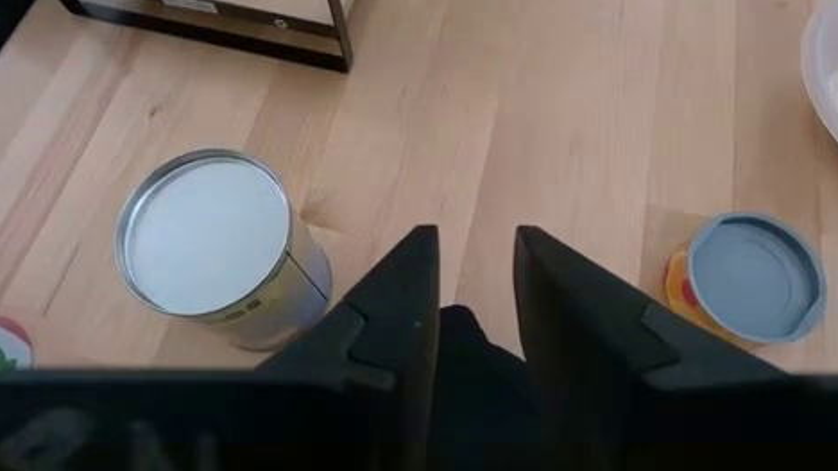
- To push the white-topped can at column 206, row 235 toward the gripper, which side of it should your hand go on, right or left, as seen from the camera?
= left
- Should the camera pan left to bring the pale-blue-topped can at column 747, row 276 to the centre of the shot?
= no
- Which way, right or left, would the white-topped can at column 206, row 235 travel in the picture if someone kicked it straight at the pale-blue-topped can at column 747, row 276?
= right
